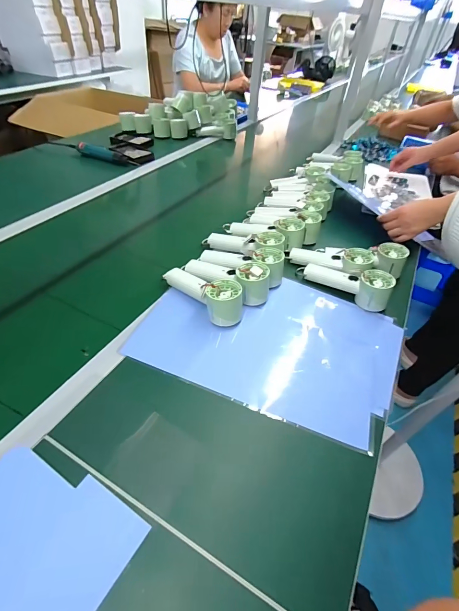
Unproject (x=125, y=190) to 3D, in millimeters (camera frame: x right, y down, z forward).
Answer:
(-724, -800, 2201)

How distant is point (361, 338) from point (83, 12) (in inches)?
90.38

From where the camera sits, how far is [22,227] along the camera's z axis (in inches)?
30.06

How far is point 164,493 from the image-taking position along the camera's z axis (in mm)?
398

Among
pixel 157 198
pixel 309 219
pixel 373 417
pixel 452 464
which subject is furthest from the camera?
pixel 157 198

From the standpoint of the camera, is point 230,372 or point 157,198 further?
point 157,198

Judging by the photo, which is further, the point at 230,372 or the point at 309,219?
the point at 309,219

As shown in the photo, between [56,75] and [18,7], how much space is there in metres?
0.304

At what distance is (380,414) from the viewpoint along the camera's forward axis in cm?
47.5

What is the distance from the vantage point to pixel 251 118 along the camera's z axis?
4.880 feet

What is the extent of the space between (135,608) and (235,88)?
2.037 m

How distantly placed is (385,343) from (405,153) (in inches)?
32.13

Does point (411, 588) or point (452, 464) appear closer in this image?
point (411, 588)

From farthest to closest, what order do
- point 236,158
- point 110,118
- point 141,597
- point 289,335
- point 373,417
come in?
1. point 110,118
2. point 236,158
3. point 289,335
4. point 373,417
5. point 141,597

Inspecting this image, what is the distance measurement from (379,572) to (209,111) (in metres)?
1.636

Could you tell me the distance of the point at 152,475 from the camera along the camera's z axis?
0.413 meters

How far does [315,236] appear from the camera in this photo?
2.553ft

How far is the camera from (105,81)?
2.082 meters

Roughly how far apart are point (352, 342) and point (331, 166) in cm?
66.1

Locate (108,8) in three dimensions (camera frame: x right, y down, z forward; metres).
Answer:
(-0.720, -1.774, 1.894)

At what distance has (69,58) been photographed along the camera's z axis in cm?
177.3

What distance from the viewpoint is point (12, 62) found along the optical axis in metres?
1.799

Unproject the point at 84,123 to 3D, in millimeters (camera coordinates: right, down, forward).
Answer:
(-818, -1026, 1794)
